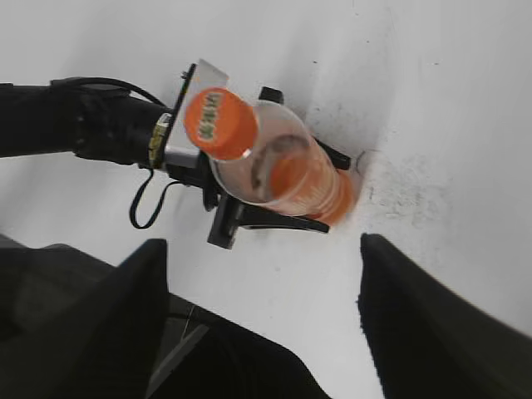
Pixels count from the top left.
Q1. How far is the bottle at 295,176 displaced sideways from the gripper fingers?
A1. Probably 19 mm right.

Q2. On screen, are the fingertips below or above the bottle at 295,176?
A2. The fingertips appear below the bottle at 295,176 in the image.

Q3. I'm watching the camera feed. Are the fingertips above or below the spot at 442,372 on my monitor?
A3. The fingertips appear above the spot at 442,372 in the 2D image.

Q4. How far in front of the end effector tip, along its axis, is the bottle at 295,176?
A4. The bottle at 295,176 is 101 mm ahead.

